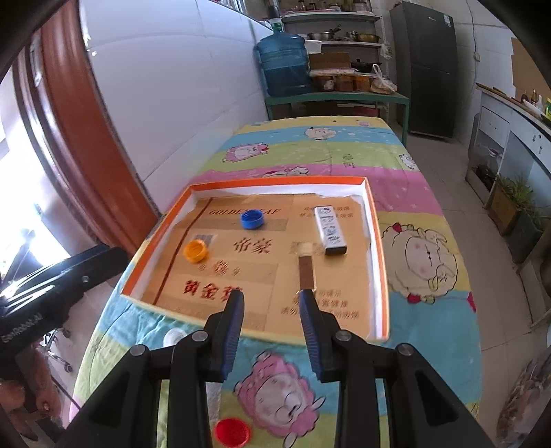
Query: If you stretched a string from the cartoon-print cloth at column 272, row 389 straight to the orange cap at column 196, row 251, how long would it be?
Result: approx. 7.5 inches
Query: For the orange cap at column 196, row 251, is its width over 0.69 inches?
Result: yep
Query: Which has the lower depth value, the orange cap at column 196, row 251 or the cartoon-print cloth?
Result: the cartoon-print cloth
